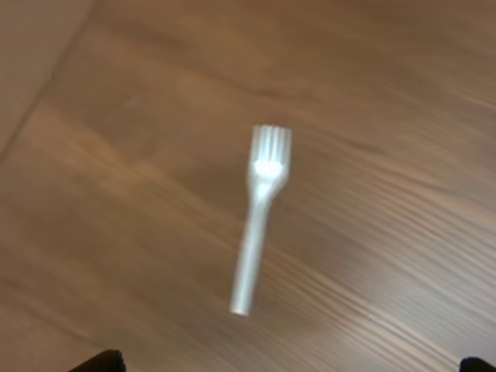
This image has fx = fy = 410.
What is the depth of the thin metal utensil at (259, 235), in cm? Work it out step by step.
Real size ≈ 16.9 cm
Edges: (250, 307), (274, 125)
Size in the image = √((274 - 250)² + (307 - 125)²) = 184 px
Depth = focal length × real size / size in the image = 410 × 16.9 / 184 = 37.7 cm
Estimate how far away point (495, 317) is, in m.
0.346
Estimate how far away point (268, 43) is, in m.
0.391
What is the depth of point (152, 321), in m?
0.376
